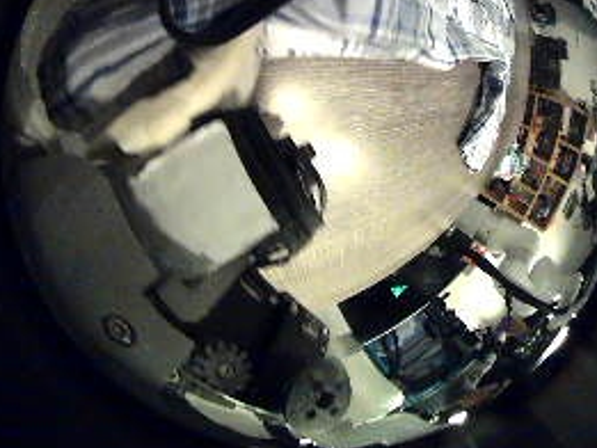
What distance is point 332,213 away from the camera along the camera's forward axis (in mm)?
109

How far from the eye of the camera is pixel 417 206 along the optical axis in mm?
149

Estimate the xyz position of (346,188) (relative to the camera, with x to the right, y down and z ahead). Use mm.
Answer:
(28, -19, 98)

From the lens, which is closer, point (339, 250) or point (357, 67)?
point (357, 67)

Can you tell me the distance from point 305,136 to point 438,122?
104 millimetres

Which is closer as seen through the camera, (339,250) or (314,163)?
(314,163)

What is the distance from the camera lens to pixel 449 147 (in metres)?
0.11

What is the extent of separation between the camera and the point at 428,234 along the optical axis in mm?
221

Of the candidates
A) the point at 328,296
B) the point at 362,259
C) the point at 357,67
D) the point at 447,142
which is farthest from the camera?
the point at 328,296

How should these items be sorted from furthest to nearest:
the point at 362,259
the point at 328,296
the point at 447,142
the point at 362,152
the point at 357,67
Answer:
1. the point at 328,296
2. the point at 362,259
3. the point at 447,142
4. the point at 362,152
5. the point at 357,67

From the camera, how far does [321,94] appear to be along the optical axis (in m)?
0.06

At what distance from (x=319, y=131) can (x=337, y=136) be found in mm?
10

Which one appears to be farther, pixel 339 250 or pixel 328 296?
pixel 328 296

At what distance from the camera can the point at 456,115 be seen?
0.288ft

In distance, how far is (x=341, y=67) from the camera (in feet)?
0.16

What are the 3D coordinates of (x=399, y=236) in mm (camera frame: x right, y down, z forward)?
(103, 21, 174)

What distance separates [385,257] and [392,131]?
0.15m

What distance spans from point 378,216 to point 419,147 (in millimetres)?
60

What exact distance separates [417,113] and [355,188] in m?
0.06

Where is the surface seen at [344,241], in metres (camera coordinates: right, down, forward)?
(0.034, 0.014, 0.136)

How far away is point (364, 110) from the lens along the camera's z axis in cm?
6.6

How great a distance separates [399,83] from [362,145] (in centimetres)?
4.0

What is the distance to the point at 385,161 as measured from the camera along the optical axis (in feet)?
0.30
